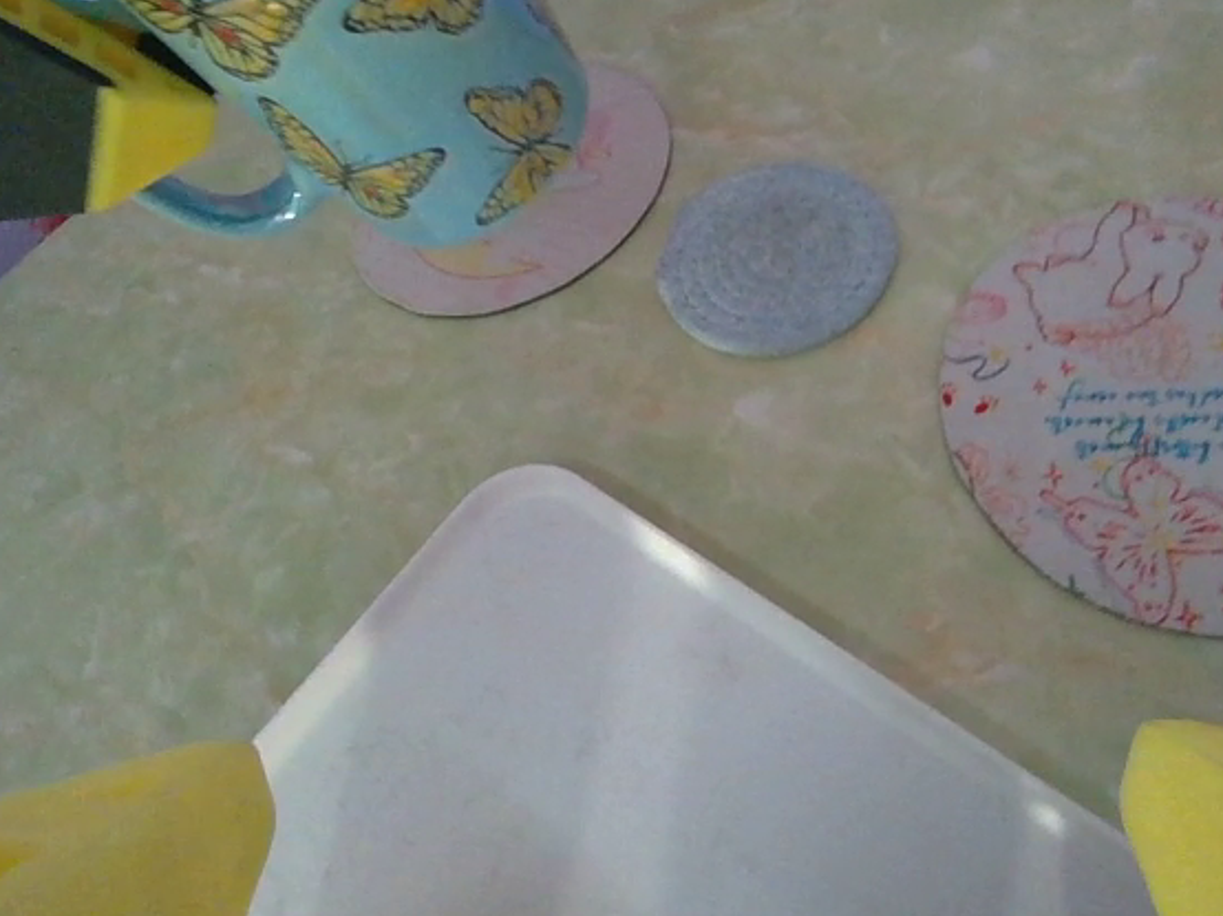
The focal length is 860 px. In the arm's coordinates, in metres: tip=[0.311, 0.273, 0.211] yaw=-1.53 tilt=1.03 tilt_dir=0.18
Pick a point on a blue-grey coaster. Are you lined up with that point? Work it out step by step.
Blue-grey coaster: pixel (778, 259)
Where the gripper would land if it went straight down: (856, 912)
Error right in the picture ≈ -0.001 m
Error up in the picture ≈ 0.251 m
Picture right, in the arm's axes = (cos(yaw), sin(yaw)) = (cos(-1.53), sin(-1.53)) = (0.041, -0.999)
Picture up, in the arm's axes = (-sin(yaw), cos(yaw)) = (0.999, 0.041)
Move = error right · picture right + error up · picture up = -0.001 · (0.041, -0.999) + 0.251 · (0.999, 0.041) = (0.251, 0.011) m
Goal = tip + move = (0.311, 0.273) + (0.251, 0.011) = (0.562, 0.284) m
Length of the move = √(0.251² + 0.011²) = 0.251 m
Lined up (within 0.02 m)? 0.251 ≥ 0.02, so no
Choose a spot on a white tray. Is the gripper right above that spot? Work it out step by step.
White tray: pixel (577, 753)
Where the gripper would land if it went straight down: (856, 912)
Error right in the picture ≈ -0.088 m
Error up in the picture ≈ 0.051 m
Picture right, in the arm's axes = (cos(yaw), sin(yaw)) = (cos(-1.53), sin(-1.53)) = (0.041, -0.999)
Picture up, in the arm's axes = (-sin(yaw), cos(yaw)) = (0.999, 0.041)
Move = error right · picture right + error up · picture up = -0.088 · (0.041, -0.999) + 0.051 · (0.999, 0.041) = (0.047, 0.090) m
Goal = tip + move = (0.311, 0.273) + (0.047, 0.090) = (0.358, 0.363) m
Length of the move = √(0.047² + 0.090²) = 0.102 m
Lined up (within 0.02 m)? 0.102 ≥ 0.02, so no
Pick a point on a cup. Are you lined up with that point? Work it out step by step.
Cup: pixel (391, 38)
Where the gripper would land if it went straight down: (856, 912)
Error right in the picture ≈ -0.067 m
Error up in the picture ≈ 0.166 m
Picture right, in the arm's axes = (cos(yaw), sin(yaw)) = (cos(-1.53), sin(-1.53)) = (0.041, -0.999)
Picture up, in the arm's axes = (-sin(yaw), cos(yaw)) = (0.999, 0.041)
Move = error right · picture right + error up · picture up = -0.067 · (0.041, -0.999) + 0.166 · (0.999, 0.041) = (0.163, 0.074) m
Goal = tip + move = (0.311, 0.273) + (0.163, 0.074) = (0.474, 0.347) m
Length of the move = √(0.163² + 0.074²) = 0.179 m
Lined up (within 0.02 m)? 0.179 ≥ 0.02, so no
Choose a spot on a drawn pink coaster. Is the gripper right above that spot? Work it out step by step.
Drawn pink coaster: pixel (1162, 369)
Where the gripper would land if it went straight down: (856, 912)
Error right in the picture ≈ 0.133 m
Error up in the picture ≈ 0.169 m
Picture right, in the arm's axes = (cos(yaw), sin(yaw)) = (cos(-1.53), sin(-1.53)) = (0.041, -0.999)
Picture up, in the arm's axes = (-sin(yaw), cos(yaw)) = (0.999, 0.041)
Move = error right · picture right + error up · picture up = 0.133 · (0.041, -0.999) + 0.169 · (0.999, 0.041) = (0.174, -0.126) m
Goal = tip + move = (0.311, 0.273) + (0.174, -0.126) = (0.485, 0.147) m
Length of the move = √(0.174² + (-0.126)²) = 0.215 m
Lined up (within 0.02 m)? 0.215 ≥ 0.02, so no
